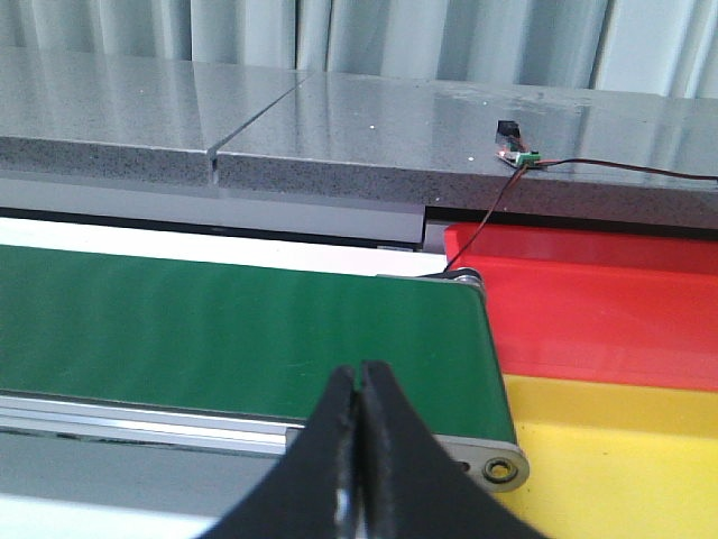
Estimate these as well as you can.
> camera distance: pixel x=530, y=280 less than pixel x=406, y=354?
No
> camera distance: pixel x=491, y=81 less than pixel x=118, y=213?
No
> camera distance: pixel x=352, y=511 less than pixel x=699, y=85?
Yes
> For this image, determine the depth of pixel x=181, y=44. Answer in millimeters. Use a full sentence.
Pixel x=181, y=44 appears at a camera distance of 1171 mm.
